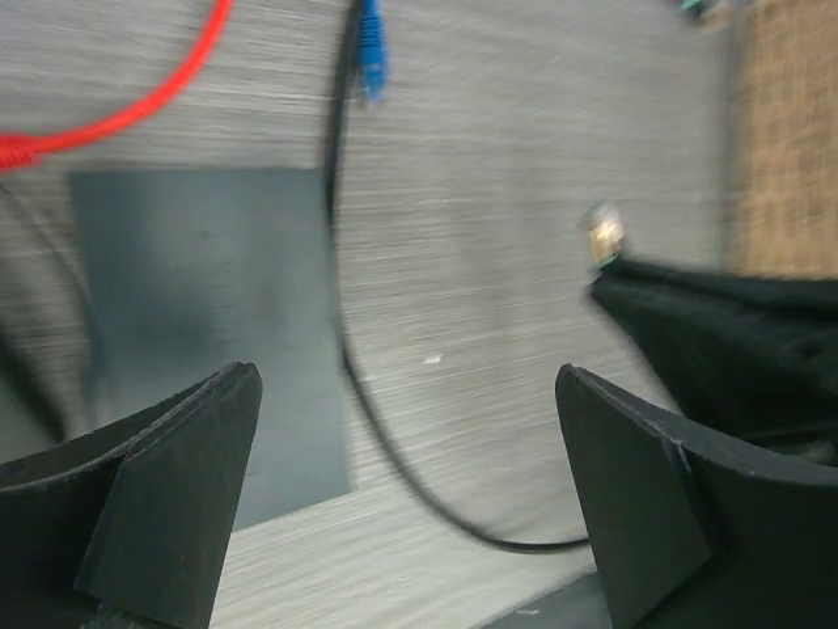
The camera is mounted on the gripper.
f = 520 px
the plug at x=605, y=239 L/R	Right
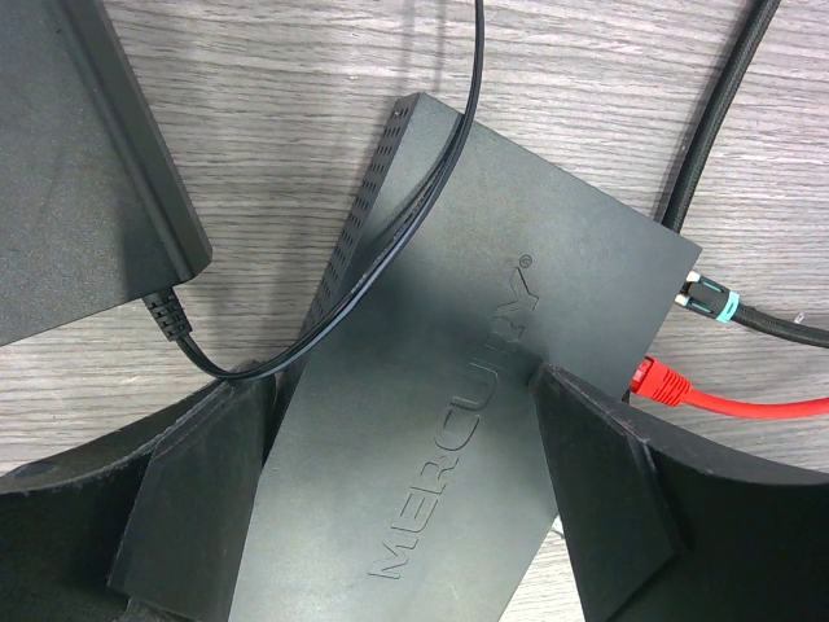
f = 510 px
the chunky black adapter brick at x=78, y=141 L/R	Left
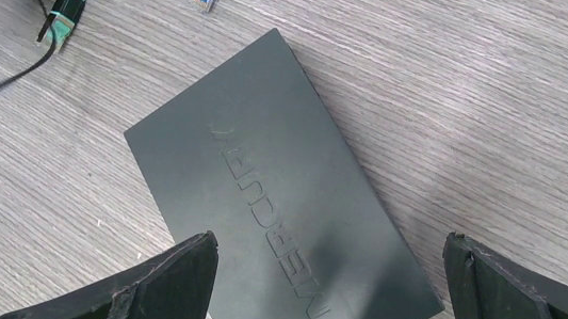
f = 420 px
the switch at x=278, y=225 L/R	Left
